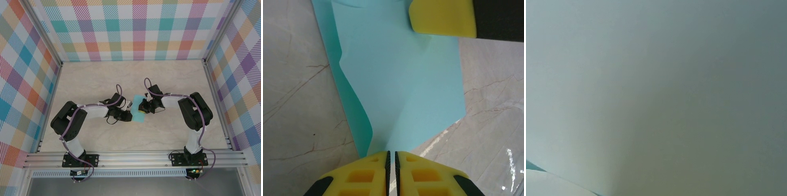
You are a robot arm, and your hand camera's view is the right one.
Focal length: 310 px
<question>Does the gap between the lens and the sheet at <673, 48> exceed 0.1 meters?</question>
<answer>No.</answer>
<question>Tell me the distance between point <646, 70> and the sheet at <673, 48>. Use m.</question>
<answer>0.008 meters.</answer>
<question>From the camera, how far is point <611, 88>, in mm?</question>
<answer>73 millimeters.</answer>
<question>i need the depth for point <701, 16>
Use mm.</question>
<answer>56 millimeters.</answer>
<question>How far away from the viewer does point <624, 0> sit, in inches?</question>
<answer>2.5 inches.</answer>
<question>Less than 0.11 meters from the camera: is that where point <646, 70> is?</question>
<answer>Yes.</answer>
